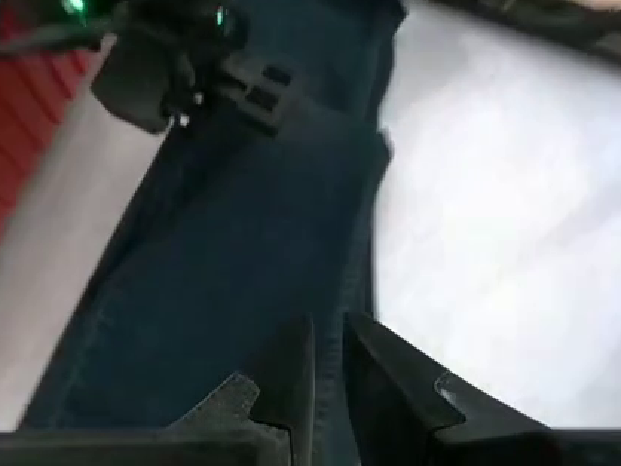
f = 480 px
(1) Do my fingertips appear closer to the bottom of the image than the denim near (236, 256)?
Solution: Yes.
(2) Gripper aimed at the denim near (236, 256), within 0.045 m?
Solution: no
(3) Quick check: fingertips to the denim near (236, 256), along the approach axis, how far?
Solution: The approach depth from the fingertips to the denim near (236, 256) is about 31.4 cm.
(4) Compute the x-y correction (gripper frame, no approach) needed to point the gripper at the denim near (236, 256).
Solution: Aligning the claw with the denim near (236, 256) in the gripper's own frame takes 5.2 cm left and 9.8 cm down.
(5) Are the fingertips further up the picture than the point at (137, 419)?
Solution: Yes.
